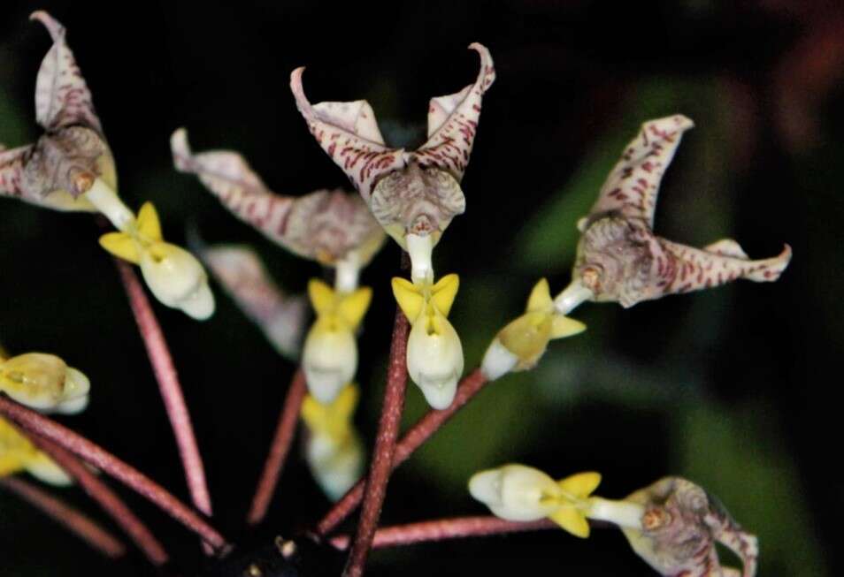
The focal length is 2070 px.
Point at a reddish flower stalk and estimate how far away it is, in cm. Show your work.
Location: (167, 386)
Edges: (126, 262), (210, 515)
Span in pixels = √((210 - 126)² + (515 - 262)²) = 267 px
Actual span ≈ 1.5 cm
Depth = focal length × actual span / span in pixels = 2070 × 1.5 / 267 = 11.6 cm
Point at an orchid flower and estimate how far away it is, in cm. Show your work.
Location: (402, 171)
Edges: (303, 67), (462, 212)
Span in pixels = √((462 - 303)² + (212 - 67)²) = 215 px
Actual span ≈ 1.1 cm
Depth = focal length × actual span / span in pixels = 2070 × 1.1 / 215 = 10.6 cm
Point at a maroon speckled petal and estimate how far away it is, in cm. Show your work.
Location: (281, 213)
Edges: (173, 155), (375, 250)
Span in pixels = √((375 - 173)² + (250 - 155)²) = 223 px
Actual span ≈ 1.3 cm
Depth = focal length × actual span / span in pixels = 2070 × 1.3 / 223 = 12.1 cm
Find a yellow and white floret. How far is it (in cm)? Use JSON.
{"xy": [550, 499], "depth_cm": 11.4}
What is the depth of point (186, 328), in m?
0.14
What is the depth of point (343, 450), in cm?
13.5
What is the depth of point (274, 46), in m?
0.14
